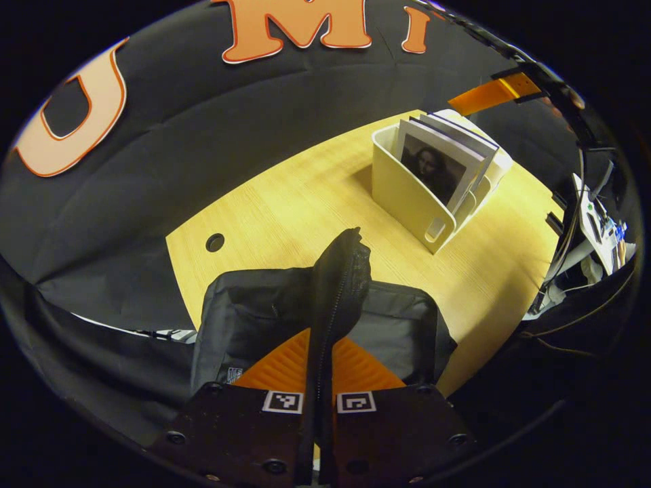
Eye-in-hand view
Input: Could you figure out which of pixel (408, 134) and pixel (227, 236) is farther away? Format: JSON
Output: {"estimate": "pixel (227, 236)"}
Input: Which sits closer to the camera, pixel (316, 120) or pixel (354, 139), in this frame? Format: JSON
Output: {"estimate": "pixel (316, 120)"}
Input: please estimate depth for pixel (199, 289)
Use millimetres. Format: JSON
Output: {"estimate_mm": 447}
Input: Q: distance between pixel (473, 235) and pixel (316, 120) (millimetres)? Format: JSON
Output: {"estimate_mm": 536}
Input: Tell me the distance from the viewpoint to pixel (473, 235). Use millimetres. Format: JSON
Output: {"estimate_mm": 446}
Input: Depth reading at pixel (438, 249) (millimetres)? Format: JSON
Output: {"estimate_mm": 408}
